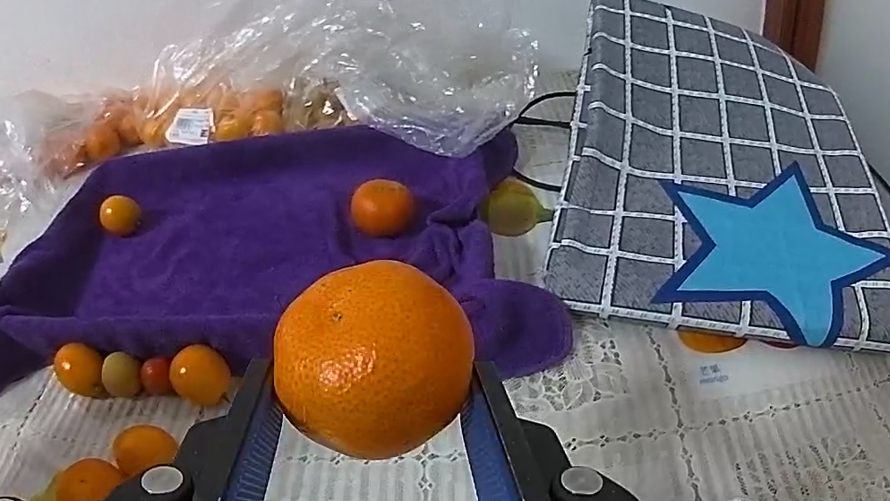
Which of the large orange mandarin near (x=372, y=358) or the blue star could the wrist camera touch with a shorter straight move?
Answer:
the large orange mandarin
Would a rightward swipe starting at the large orange mandarin near (x=372, y=358), as seen by the camera, head toward the blue star?
Answer:
yes
Seen through the back of a slide of this image, which side holds the blue star, left or right?
Answer:
left
In a depth map where nearer surfaces are rendered brighter, which of the large orange mandarin near (x=372, y=358) or the blue star would appear darker?
Answer:
the blue star
Trimming the image from the top edge downward, which of the large orange mandarin near (x=372, y=358) or the blue star stays visible longer?
Answer:
the large orange mandarin
Viewing this photo on a small screen that starts at the top and scrolls down, which of the large orange mandarin near (x=372, y=358) or the blue star comes into view first?
Answer:
the blue star
